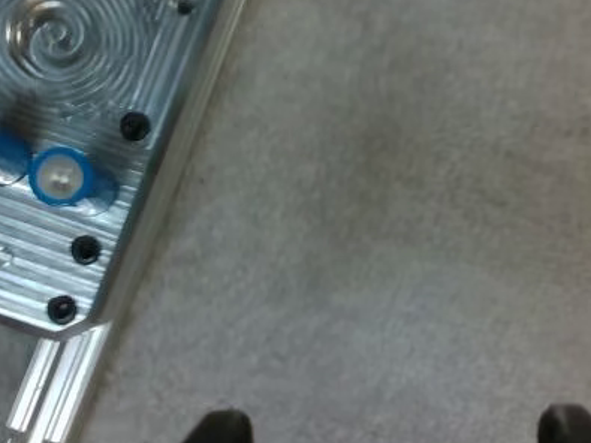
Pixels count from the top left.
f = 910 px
### how far is pixel <528, 332> from pixel <504, 225> in real life
In centimeters, please.
5 centimetres

### how far is pixel <162, 288> from pixel <579, 247> in real life
In centimeters, please.
18 centimetres

### how far is pixel <364, 186> from pixel <506, 241> in real life
In centimeters, please.
7 centimetres

### distance camera pixel <504, 225>
In centimeters, please.
38 centimetres

### What is the depth value of pixel <579, 247> (centimeters)?
39 centimetres

